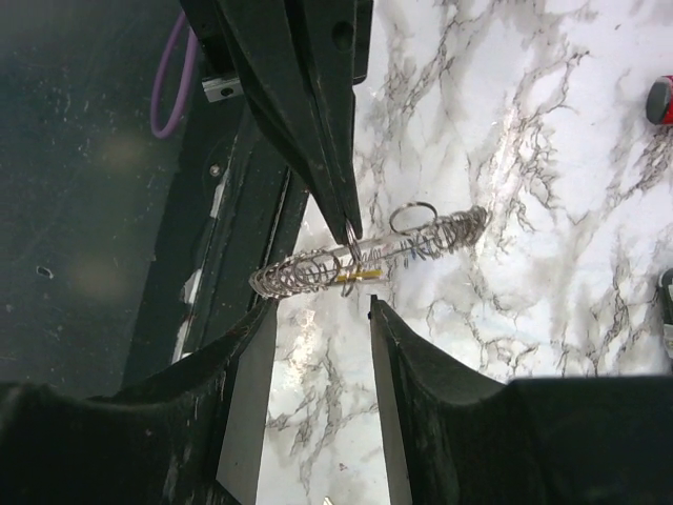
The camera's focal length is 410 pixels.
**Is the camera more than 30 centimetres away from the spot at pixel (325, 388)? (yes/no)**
Yes.

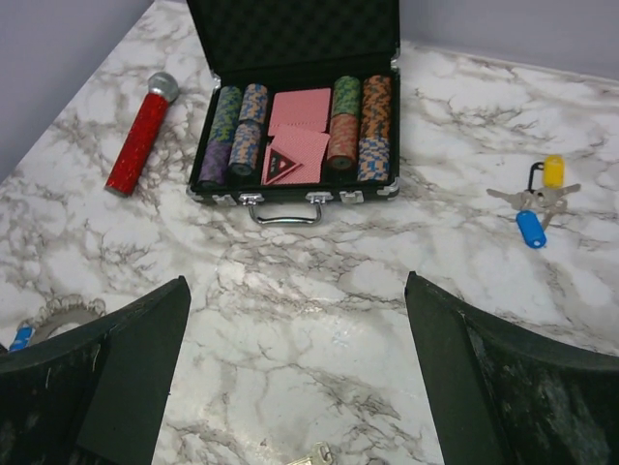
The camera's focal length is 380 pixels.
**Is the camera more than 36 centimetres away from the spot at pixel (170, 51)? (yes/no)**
Yes.

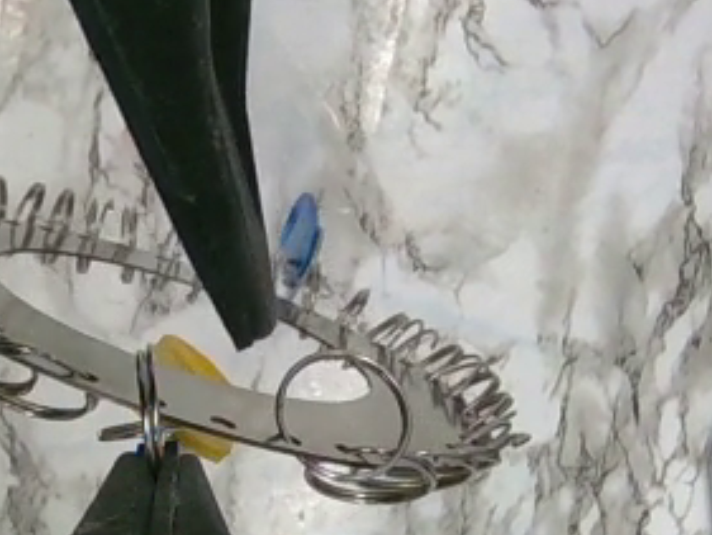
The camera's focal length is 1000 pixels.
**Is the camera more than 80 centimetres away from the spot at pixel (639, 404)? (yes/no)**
No.

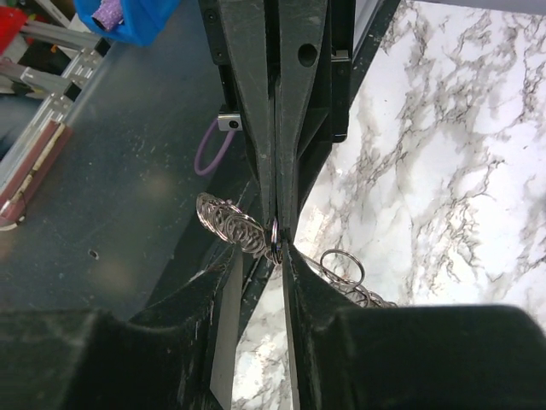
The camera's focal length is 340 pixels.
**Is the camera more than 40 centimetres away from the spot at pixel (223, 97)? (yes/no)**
Yes.

